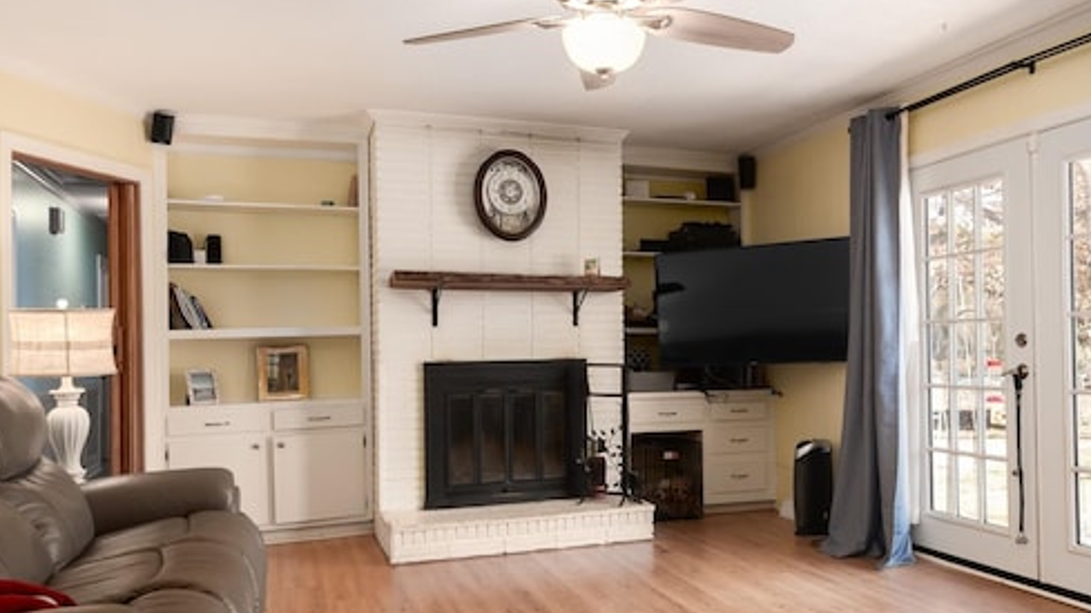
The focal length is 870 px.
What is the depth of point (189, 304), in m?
5.082
